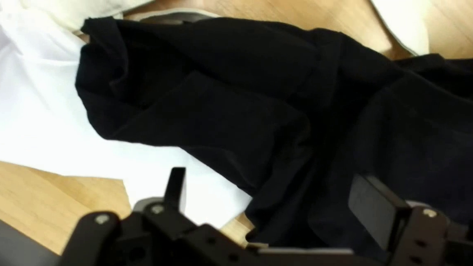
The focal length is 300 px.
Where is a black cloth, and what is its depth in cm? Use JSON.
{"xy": [285, 104], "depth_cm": 23.3}
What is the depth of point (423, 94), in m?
0.201
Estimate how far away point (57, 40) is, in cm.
24.5
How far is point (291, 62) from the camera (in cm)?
21.6
